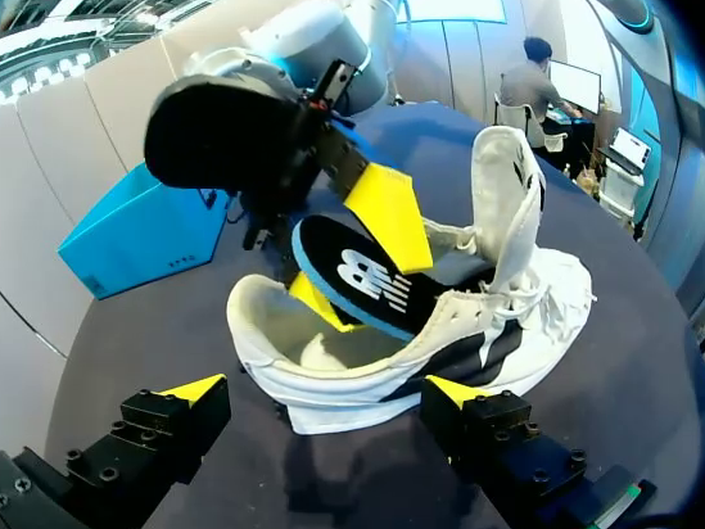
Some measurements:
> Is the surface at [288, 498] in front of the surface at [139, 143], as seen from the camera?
yes
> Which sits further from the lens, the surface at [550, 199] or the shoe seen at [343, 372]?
the surface at [550, 199]
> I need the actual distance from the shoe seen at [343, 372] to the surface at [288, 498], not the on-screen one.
12.2 centimetres
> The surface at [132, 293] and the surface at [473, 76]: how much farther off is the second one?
125.7 centimetres
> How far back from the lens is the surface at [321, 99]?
12.2 centimetres
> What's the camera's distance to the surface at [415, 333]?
11.8 centimetres
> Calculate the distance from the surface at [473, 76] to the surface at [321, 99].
226.6 centimetres
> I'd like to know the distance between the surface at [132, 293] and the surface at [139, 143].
232.7 centimetres
